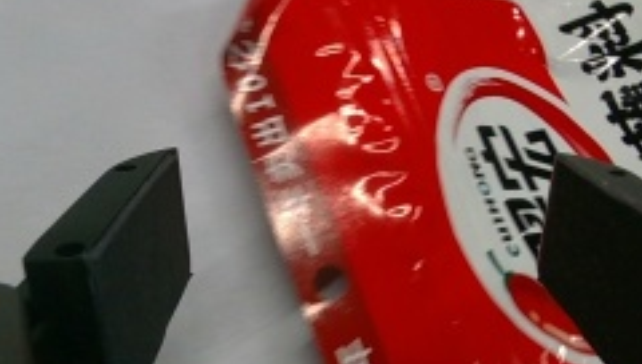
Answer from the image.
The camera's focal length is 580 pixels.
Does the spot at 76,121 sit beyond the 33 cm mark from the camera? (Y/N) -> N.
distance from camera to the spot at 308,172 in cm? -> Around 14.1 cm.
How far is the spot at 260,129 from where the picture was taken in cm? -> 14.5 cm.
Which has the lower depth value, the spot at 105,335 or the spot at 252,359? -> The spot at 105,335.
